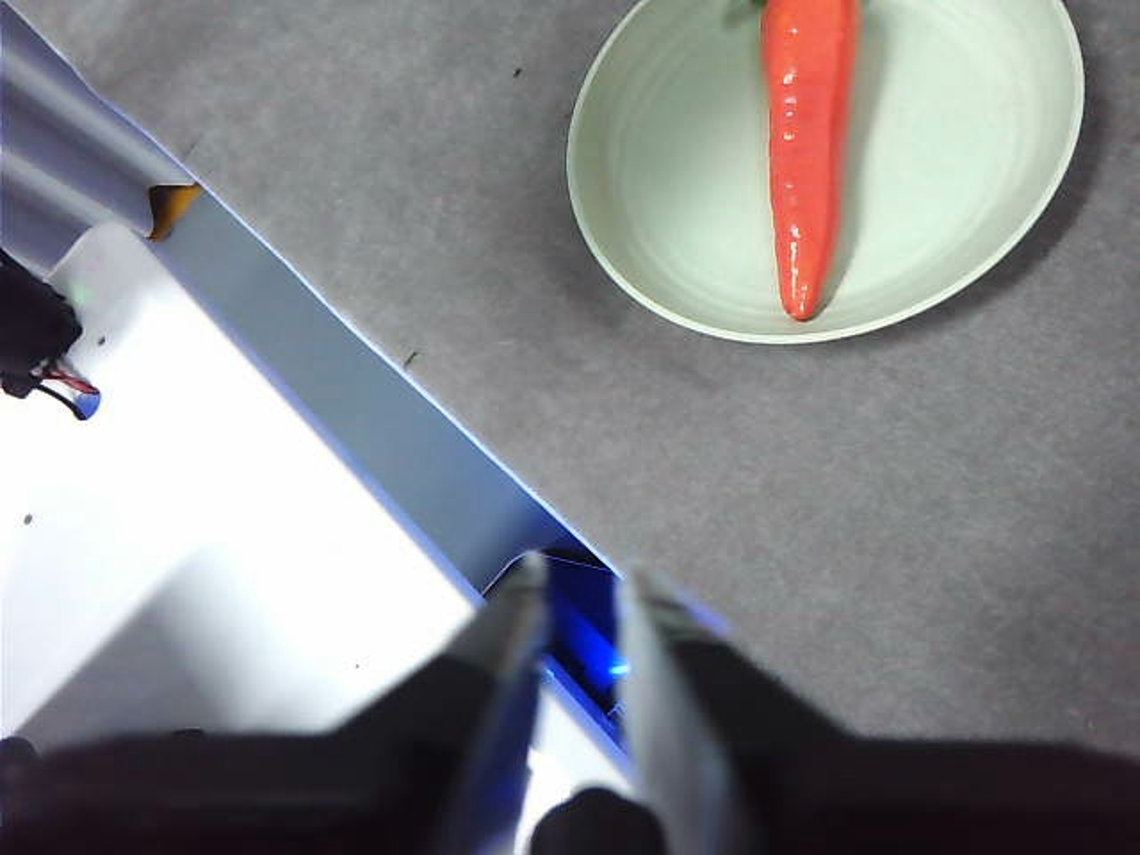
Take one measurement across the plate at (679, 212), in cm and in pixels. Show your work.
True size ≈ 19.1 cm
Opposite edges: (569, 171), (1064, 171)
Apparent size = 1064 - 569 = 495 px
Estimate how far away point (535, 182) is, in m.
0.386
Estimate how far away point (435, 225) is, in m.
0.398
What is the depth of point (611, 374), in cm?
34.6
